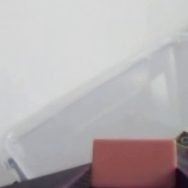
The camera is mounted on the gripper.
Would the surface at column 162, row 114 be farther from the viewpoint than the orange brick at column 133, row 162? yep
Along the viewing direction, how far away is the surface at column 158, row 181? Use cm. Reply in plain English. The surface at column 158, row 181 is at a depth of 9.1 cm.
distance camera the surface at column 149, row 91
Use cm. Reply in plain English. In this image, the depth of the surface at column 149, row 91 is roughly 34.7 cm.
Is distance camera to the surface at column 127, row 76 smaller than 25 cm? nope
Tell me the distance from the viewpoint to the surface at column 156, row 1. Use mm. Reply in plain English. The depth of the surface at column 156, row 1 is 679 mm.
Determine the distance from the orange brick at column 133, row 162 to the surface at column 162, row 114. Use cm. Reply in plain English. Between the orange brick at column 133, row 162 and the surface at column 162, row 114, the distance is 29.6 cm.
